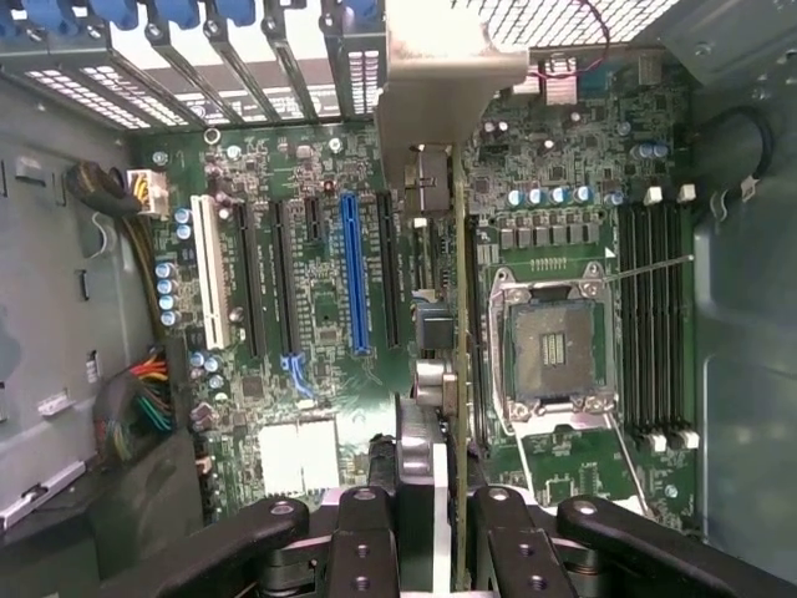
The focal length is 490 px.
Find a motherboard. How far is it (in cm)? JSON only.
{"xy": [300, 270], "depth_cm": 28.7}
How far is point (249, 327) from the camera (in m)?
0.285
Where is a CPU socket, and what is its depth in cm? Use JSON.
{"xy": [552, 330], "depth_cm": 29.6}
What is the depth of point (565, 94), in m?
0.257
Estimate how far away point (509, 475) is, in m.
0.303
